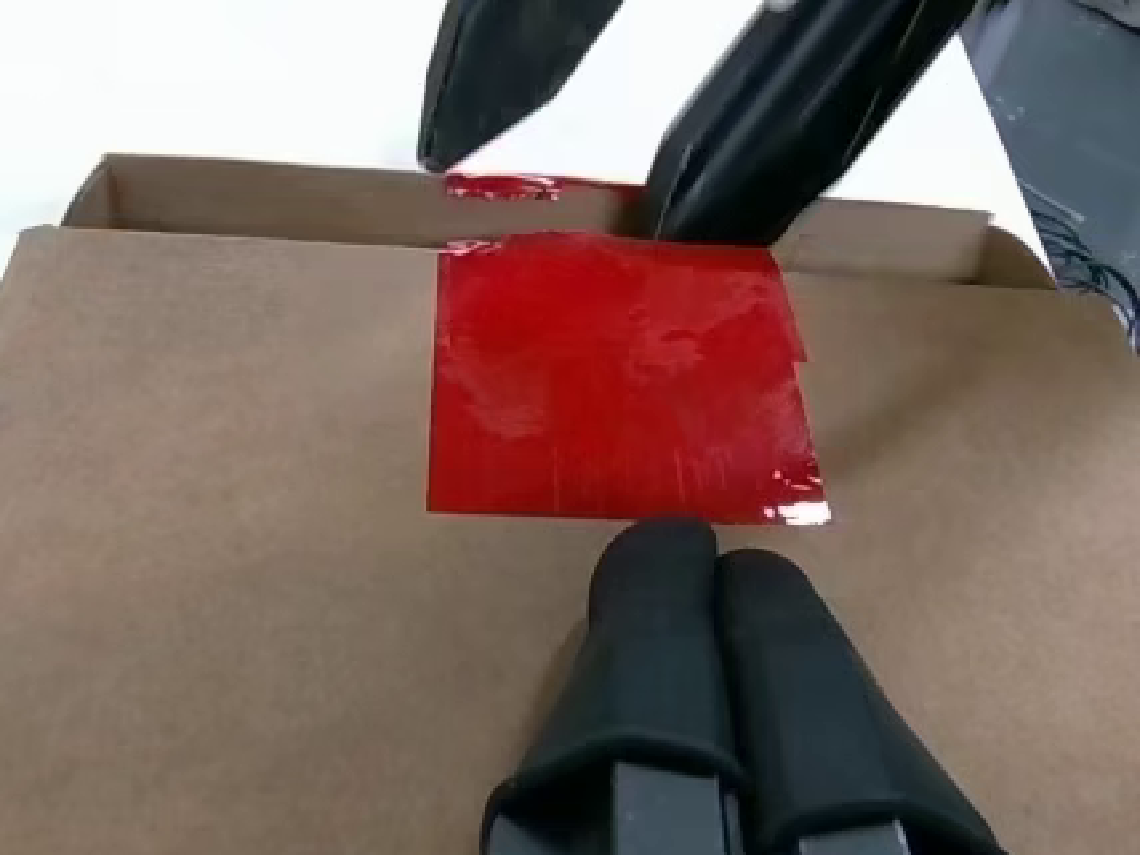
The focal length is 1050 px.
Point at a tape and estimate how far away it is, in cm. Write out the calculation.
Location: (621, 379)
Edge pixels: (433, 370), (801, 383)
Size in the image = √((801 − 433)² + (383 − 370)²) = 368 px
Physical size ≈ 4.7 cm
Depth = focal length × physical size ÷ size in the image = 1050 × 4.7 ÷ 368 = 13.4 cm
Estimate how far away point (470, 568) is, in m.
0.110
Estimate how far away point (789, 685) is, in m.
0.078
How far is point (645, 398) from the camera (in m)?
0.130
